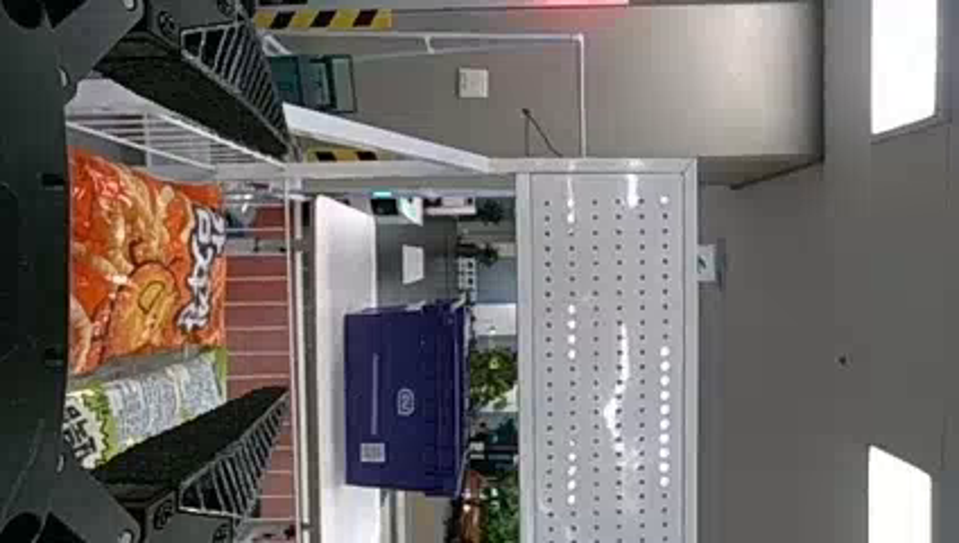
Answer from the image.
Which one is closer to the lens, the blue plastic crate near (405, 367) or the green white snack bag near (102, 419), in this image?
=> The green white snack bag is nearer the lens.
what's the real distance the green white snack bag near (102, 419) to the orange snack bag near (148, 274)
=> Close to 10.2 centimetres.
